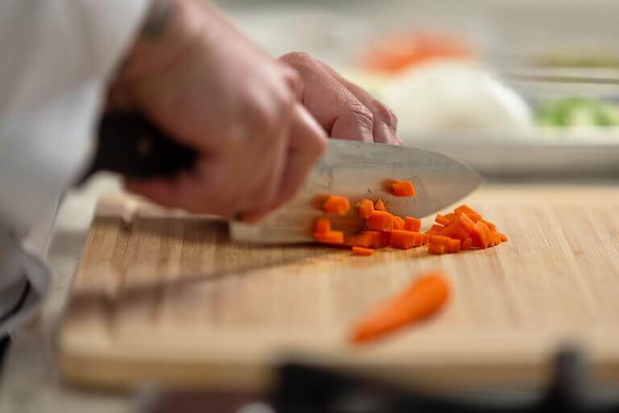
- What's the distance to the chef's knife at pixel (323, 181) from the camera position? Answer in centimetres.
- approximately 108.8 centimetres
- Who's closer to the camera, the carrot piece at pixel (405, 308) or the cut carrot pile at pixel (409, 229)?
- the carrot piece
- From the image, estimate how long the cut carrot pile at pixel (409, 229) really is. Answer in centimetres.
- approximately 14.2 centimetres
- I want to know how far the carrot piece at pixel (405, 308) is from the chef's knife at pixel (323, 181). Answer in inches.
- approximately 6.2 inches
